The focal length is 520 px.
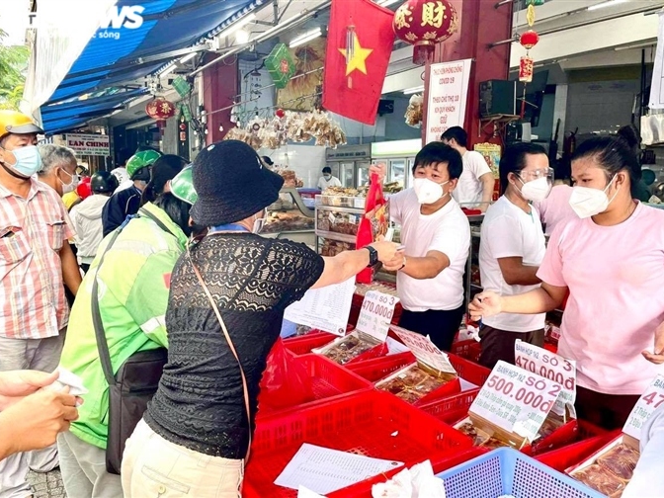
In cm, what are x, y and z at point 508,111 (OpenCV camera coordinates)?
(182, -143, 533)

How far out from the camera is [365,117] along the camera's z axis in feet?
14.9

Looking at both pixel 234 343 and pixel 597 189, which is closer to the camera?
pixel 234 343

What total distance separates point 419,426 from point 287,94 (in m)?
9.49

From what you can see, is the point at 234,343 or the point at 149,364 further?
the point at 149,364

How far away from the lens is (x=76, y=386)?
1.19 metres

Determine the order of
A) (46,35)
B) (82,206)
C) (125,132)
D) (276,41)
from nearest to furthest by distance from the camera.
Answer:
1. (46,35)
2. (82,206)
3. (276,41)
4. (125,132)

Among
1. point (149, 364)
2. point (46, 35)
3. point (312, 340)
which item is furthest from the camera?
point (46, 35)

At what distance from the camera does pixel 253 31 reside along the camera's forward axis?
957 cm

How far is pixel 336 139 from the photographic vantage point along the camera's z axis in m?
9.15

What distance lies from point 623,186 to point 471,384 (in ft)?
3.17

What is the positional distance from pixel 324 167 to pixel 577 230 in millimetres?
12826

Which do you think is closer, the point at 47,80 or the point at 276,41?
the point at 47,80

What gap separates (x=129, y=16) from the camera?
394 centimetres

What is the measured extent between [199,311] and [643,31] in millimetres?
7431

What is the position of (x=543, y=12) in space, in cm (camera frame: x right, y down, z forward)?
(299, -334, 725)

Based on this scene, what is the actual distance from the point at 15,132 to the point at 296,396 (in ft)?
6.72

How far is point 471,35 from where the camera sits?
558 centimetres

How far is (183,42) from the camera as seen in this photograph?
24.1 feet

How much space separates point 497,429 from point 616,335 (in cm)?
60

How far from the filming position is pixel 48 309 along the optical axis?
2.82 meters

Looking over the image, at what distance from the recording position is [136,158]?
13.2ft

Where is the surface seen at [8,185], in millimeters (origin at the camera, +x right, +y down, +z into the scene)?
(-1678, -330, 2717)
